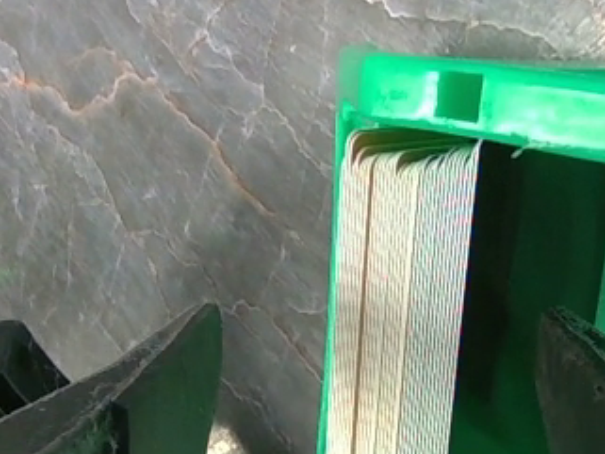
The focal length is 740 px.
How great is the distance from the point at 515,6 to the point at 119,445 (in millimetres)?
136

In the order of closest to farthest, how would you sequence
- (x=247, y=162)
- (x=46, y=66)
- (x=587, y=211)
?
(x=587, y=211) → (x=247, y=162) → (x=46, y=66)

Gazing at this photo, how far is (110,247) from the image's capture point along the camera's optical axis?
11.64 inches

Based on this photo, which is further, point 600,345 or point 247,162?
point 247,162

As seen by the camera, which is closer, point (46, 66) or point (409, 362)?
point (409, 362)

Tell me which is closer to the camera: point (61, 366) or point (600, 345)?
point (600, 345)

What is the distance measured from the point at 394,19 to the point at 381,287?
96mm

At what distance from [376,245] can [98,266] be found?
199 millimetres

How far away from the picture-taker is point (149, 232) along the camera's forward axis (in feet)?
0.914

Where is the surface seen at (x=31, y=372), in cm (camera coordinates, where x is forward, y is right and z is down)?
(21.2, -7.4, 4.0)

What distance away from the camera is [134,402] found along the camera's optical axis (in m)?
0.100

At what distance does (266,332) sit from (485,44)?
4.75 inches

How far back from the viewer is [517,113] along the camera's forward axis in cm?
9.8

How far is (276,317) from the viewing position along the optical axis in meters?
0.246

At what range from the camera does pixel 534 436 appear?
16.1 cm

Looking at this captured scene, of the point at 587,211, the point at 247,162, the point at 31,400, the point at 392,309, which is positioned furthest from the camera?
the point at 247,162

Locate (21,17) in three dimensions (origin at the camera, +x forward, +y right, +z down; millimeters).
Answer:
(303, -109, -82)

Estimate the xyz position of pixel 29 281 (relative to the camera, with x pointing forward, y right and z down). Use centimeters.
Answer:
(33.7, -11.8, 2.4)

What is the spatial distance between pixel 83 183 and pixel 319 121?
12.0 centimetres

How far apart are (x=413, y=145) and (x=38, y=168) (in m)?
0.229

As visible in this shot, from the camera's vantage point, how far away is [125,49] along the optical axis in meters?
0.268

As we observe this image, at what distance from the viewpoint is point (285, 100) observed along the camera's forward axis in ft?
0.742

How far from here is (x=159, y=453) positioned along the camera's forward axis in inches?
4.34
